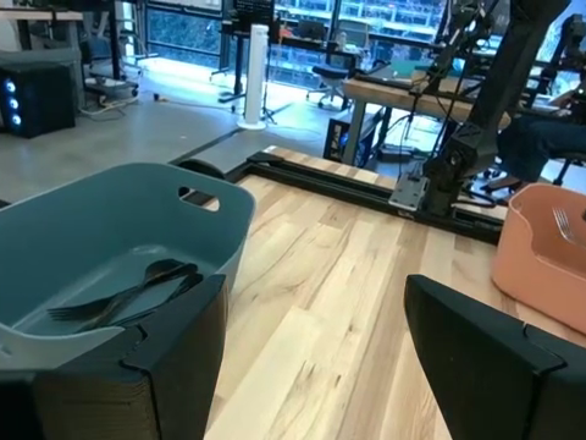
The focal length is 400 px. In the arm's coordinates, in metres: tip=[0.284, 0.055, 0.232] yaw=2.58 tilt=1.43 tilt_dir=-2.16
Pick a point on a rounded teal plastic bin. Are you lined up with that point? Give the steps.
Rounded teal plastic bin: at (64, 248)
Going straight down, the gripper lands: below the picture
Gap right in the picture: about -0.218 m
Gap up in the picture: about 0.267 m
Picture right, in the arm's axes = (cos(yaw), sin(yaw)) = (cos(2.58), sin(2.58)) = (-0.846, 0.533)
Picture up, in the arm's axes = (-sin(yaw), cos(yaw)) = (-0.533, -0.846)
Move = gap right * picture right + gap up * picture up = -0.218 * (-0.846, 0.533) + 0.267 * (-0.533, -0.846) = (0.042, -0.342) m
Target = tip + move = (0.284, 0.055) + (0.042, -0.342) = (0.326, -0.287) m
Distance to move = sqrt(0.042^2 + (-0.342)^2) = 0.345 m
Lined up (within 0.02 m)? 0.345 >= 0.02, so no
